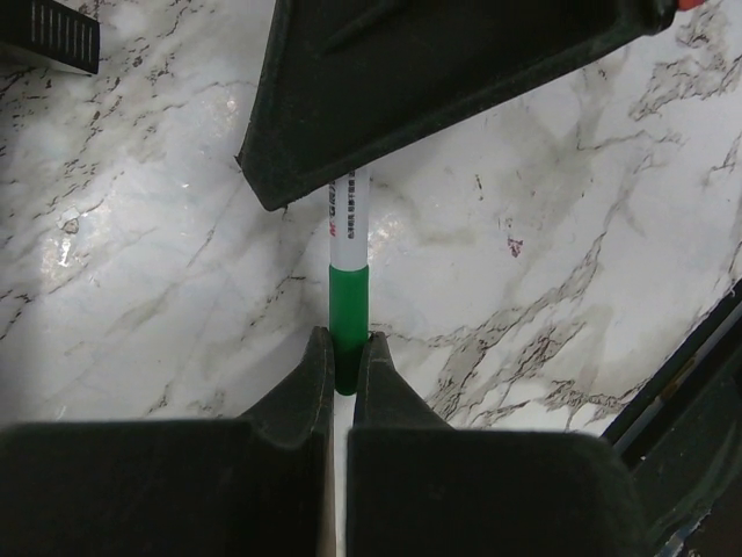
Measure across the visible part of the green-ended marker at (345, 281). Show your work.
Real size ~ 1.0 cm
Opposite edges: (329, 281), (368, 281)
Size in the image = 368 - 329 = 39 px
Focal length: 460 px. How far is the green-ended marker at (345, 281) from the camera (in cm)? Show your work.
Distance from the camera = focal length * real size / size in the image = 460 * 1.0 / 39 = 11.8 cm
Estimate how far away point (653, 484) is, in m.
0.24
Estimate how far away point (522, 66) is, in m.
0.08
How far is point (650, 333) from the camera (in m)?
0.22
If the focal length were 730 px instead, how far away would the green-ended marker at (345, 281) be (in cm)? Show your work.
Distance from the camera = focal length * real size / size in the image = 730 * 1.0 / 39 = 18.7 cm
